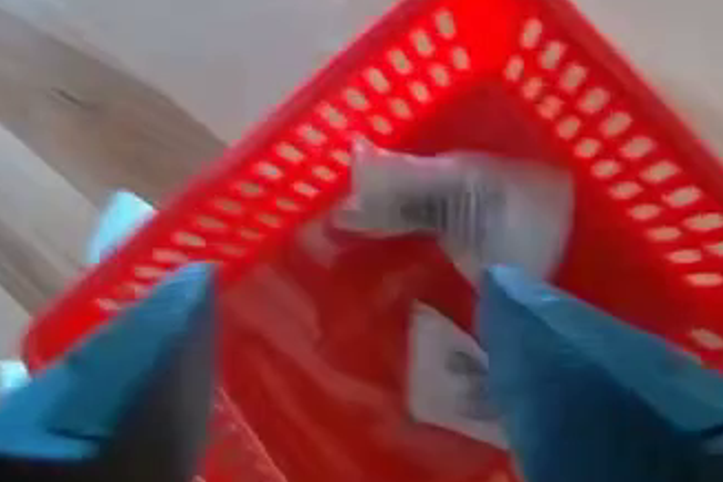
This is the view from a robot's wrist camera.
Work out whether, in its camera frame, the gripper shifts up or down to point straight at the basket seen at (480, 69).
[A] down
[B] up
B
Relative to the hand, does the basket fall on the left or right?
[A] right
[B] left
A
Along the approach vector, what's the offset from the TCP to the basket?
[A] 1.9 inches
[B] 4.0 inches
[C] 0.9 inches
B
